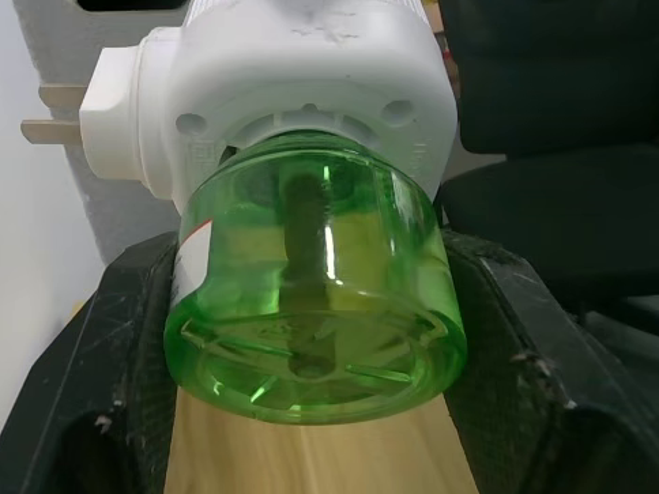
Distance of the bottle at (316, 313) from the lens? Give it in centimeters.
6.4 centimeters

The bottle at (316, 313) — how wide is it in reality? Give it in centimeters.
3.7 centimeters

